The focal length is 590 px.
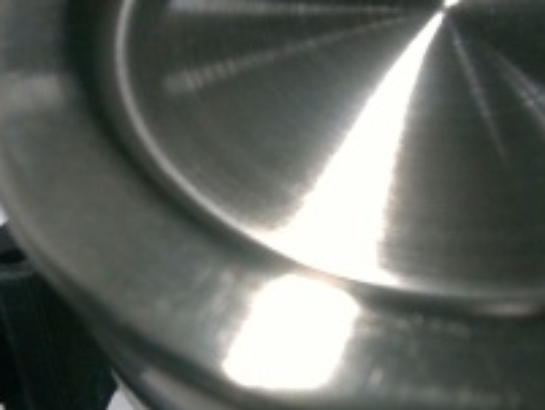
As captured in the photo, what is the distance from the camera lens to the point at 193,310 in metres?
0.06

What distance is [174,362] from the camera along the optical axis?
0.06 metres

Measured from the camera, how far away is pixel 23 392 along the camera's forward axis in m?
0.09

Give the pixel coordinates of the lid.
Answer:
(454, 118)

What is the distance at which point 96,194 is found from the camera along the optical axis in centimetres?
6.7

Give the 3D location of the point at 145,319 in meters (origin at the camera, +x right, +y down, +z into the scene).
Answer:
(-0.012, 0.011, 0.058)

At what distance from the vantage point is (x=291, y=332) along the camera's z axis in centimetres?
5.5

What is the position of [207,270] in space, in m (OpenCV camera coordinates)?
(-0.006, 0.007, 0.060)

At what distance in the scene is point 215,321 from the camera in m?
0.06

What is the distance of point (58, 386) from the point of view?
0.09 metres

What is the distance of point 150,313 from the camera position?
0.06 meters
